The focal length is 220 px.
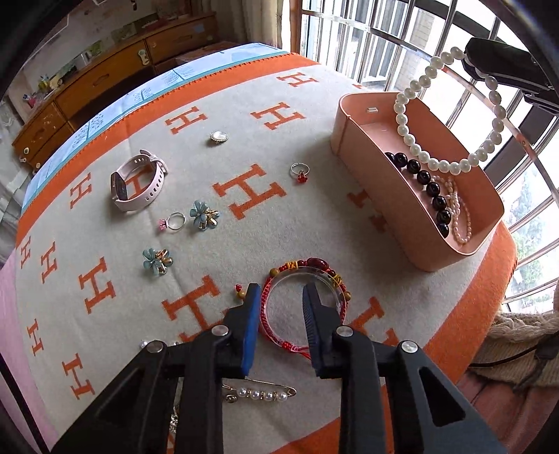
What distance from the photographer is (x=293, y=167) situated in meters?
0.188

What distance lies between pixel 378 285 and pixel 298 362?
81mm

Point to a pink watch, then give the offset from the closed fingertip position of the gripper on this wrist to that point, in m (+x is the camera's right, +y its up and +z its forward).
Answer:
(138, 183), offset (-0.146, 0.090, 0.056)

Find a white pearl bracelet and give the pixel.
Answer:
(412, 147)

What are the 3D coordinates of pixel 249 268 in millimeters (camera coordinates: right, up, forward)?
(-21, -23, 152)

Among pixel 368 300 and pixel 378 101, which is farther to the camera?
pixel 378 101

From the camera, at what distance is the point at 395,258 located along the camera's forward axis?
0.154m

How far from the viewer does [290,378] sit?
0.399ft

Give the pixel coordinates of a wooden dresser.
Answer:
[115,73]

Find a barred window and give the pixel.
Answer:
(454,42)

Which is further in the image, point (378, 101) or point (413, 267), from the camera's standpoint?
point (378, 101)

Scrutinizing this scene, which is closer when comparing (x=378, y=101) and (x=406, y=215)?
(x=406, y=215)

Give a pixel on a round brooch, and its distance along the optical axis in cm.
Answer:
(219,136), 20.2 cm

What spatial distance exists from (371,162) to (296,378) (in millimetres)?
168

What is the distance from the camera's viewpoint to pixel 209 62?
0.311 meters

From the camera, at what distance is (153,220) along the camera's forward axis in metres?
0.169

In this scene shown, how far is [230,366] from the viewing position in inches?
2.47

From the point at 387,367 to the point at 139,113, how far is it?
39.9 cm

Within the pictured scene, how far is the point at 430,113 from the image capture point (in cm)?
17.0

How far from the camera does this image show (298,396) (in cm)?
11.6

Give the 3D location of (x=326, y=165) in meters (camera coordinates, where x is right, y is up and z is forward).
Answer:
(0.045, 0.067, 0.190)

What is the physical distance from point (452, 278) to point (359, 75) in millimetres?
748

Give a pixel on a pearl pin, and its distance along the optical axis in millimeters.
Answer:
(260,395), 114 millimeters
